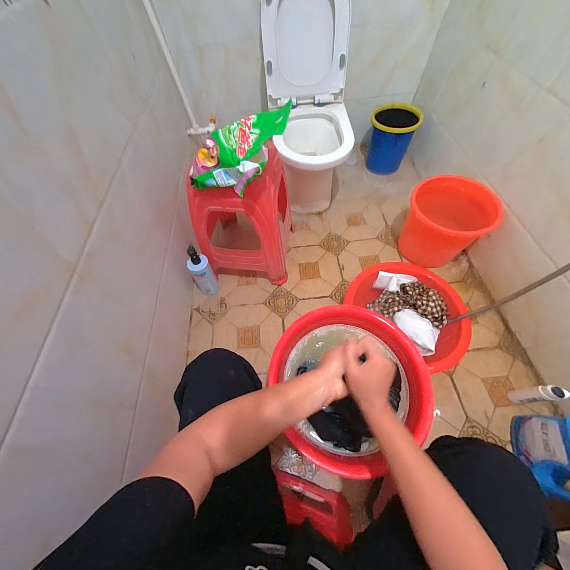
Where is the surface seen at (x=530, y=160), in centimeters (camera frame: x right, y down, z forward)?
(81.8, -41.6, 80.1)

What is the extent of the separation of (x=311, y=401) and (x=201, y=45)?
4.889 feet

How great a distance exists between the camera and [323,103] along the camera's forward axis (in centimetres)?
109.7

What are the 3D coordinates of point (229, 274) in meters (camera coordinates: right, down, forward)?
(-0.260, -0.050, 1.127)

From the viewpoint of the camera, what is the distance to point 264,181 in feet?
2.44

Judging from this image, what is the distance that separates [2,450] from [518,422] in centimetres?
122.9

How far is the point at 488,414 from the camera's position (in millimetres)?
815

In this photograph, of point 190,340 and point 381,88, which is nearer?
point 190,340

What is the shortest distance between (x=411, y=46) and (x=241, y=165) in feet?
4.05

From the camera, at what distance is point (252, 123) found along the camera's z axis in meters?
0.66

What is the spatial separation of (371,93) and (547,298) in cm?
127.5

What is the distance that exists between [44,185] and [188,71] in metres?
1.05

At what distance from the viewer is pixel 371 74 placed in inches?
49.27

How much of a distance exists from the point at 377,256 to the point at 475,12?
982mm

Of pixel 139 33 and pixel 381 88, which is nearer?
pixel 139 33

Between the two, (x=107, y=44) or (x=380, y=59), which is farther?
(x=380, y=59)

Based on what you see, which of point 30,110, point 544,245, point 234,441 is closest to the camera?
point 234,441

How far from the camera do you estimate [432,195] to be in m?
0.93

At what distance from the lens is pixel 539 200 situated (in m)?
0.78

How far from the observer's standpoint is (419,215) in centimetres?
92.6

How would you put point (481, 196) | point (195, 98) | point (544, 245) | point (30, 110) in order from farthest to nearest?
point (195, 98) > point (481, 196) > point (544, 245) > point (30, 110)

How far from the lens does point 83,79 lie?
22.18 inches

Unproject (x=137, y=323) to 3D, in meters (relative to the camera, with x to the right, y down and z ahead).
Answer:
(-0.390, 0.102, 0.632)
